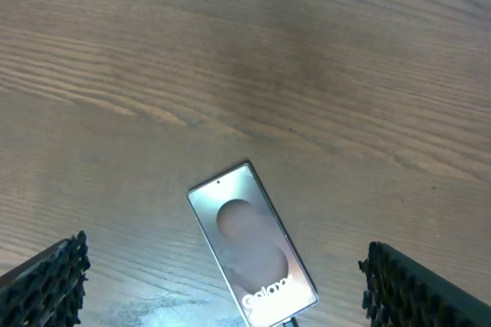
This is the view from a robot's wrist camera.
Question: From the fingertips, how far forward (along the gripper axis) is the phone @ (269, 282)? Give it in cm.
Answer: 18.0 cm

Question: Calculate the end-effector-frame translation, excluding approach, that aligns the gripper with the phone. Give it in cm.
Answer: Right 3.9 cm; down 21.5 cm

